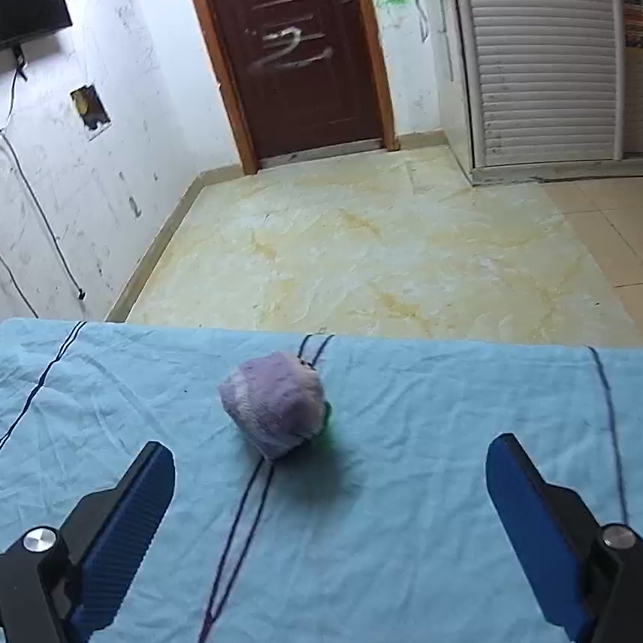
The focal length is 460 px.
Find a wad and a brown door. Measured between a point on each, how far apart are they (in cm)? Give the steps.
Wad: at (274, 403), depth ≈ 19.6 cm
Brown door: at (289, 1), depth ≈ 193.6 cm
Difference across the image ≈ 170.8 cm
Depth difference = 193.6 - 19.6 = 174.0 cm
Distance = √(difference across the image² + depth difference²) = √(170.8² + 174.0²) = 243.8 cm
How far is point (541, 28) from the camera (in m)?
1.434
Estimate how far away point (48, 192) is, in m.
1.281
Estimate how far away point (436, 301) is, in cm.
142.5
